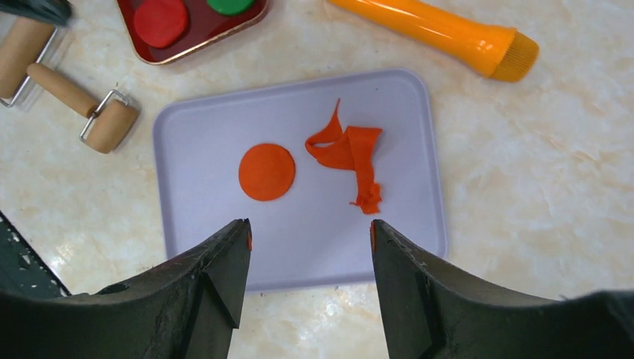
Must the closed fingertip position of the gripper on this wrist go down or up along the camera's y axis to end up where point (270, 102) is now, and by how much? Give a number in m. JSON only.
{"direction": "up", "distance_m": 0.110}

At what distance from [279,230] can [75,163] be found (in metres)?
0.27

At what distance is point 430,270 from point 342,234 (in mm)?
267

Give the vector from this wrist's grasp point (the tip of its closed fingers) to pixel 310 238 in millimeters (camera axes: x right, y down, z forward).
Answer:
(-3, 42, 207)

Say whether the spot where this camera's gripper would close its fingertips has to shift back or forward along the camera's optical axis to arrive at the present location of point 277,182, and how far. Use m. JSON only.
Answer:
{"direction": "forward", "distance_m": 0.208}

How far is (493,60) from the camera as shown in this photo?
0.30m

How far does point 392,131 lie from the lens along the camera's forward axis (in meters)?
0.35

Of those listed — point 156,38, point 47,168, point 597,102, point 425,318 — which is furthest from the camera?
point 47,168

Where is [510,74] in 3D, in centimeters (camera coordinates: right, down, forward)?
(18.5, -10.3, 30.6)

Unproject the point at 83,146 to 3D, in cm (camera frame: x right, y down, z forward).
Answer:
(-28.5, -4.3, 39.0)

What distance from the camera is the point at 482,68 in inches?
12.38

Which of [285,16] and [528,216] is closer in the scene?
[528,216]

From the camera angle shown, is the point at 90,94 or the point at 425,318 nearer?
the point at 425,318

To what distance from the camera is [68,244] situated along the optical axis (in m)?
0.39

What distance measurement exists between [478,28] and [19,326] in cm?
36.8

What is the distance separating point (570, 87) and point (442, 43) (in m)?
0.14

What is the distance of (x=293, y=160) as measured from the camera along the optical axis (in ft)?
1.18

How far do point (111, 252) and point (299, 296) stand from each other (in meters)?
0.23

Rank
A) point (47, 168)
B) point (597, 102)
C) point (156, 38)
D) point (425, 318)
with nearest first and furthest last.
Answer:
point (425, 318) < point (597, 102) < point (156, 38) < point (47, 168)

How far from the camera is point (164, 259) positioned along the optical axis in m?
0.38

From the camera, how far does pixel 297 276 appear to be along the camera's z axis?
35.8 cm

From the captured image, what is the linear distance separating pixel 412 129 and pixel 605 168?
19.9cm

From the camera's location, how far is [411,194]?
0.34 meters

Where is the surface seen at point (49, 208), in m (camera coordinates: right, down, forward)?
(-0.330, 0.033, 0.394)

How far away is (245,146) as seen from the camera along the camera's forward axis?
36.5 cm

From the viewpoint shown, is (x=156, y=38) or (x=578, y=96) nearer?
(x=578, y=96)

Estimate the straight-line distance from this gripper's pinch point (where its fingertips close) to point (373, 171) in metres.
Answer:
0.21
